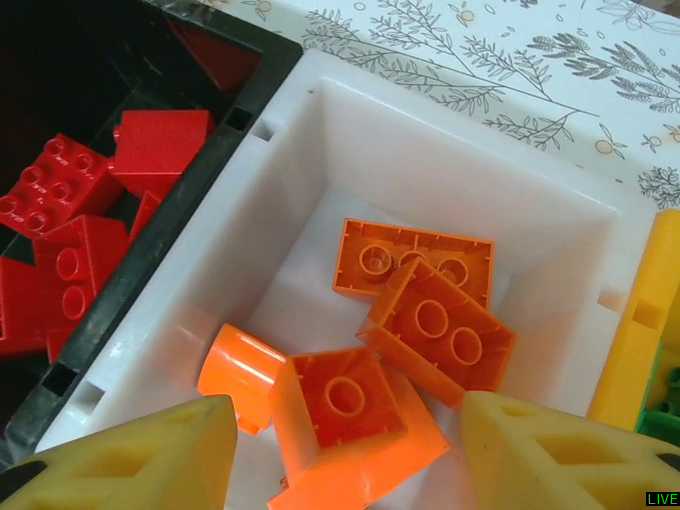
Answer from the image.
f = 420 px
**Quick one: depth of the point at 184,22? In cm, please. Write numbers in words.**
fourteen centimetres

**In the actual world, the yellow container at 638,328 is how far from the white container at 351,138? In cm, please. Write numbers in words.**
eleven centimetres

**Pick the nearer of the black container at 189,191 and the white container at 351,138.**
the black container

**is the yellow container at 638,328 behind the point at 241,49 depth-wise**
no

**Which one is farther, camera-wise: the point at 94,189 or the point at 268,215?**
the point at 94,189

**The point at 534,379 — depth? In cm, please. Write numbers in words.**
twelve centimetres

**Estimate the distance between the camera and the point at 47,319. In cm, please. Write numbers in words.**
sixteen centimetres

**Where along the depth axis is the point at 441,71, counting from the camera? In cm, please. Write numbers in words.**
twenty-three centimetres

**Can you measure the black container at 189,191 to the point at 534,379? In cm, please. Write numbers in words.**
twelve centimetres

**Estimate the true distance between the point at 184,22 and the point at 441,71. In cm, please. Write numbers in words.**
fourteen centimetres

